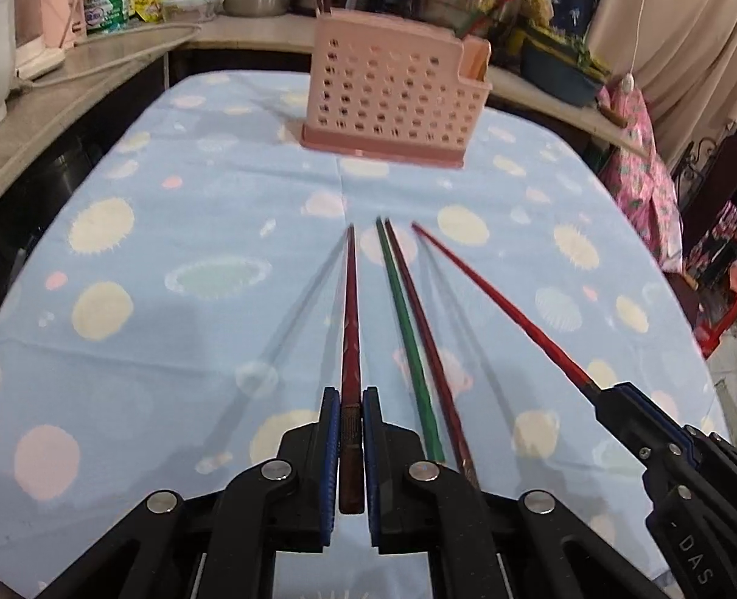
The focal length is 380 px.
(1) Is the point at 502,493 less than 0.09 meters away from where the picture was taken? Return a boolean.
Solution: false
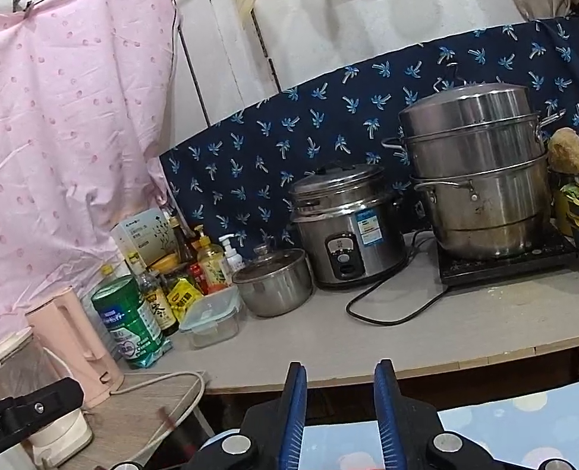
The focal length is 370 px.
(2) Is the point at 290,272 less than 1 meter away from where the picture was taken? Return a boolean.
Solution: true
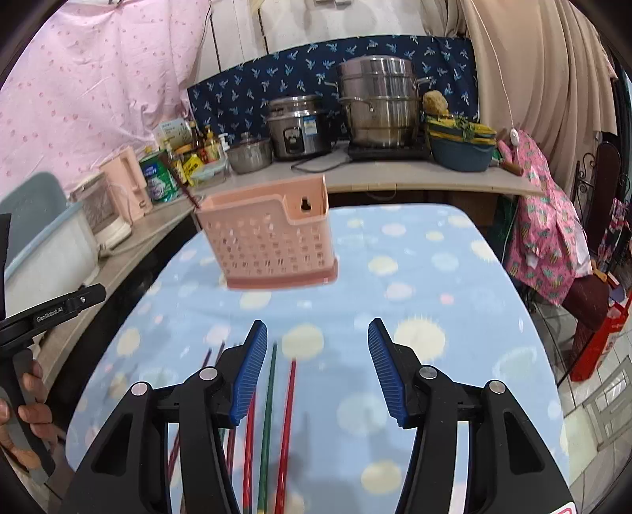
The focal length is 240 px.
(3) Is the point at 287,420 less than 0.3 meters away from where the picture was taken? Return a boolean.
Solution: true
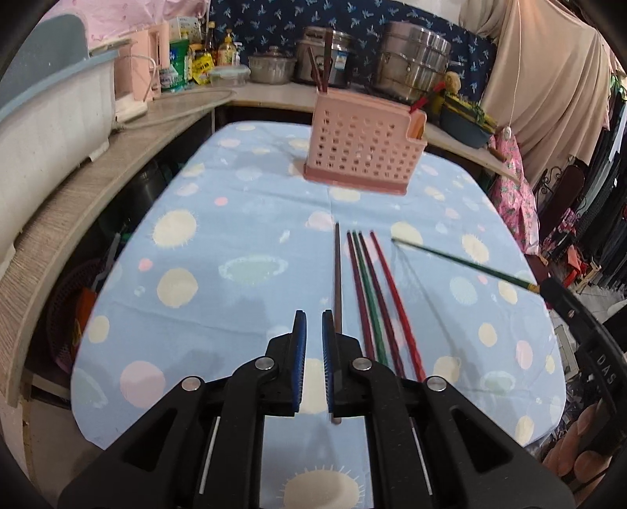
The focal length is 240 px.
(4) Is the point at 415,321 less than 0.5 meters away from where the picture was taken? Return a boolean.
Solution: true
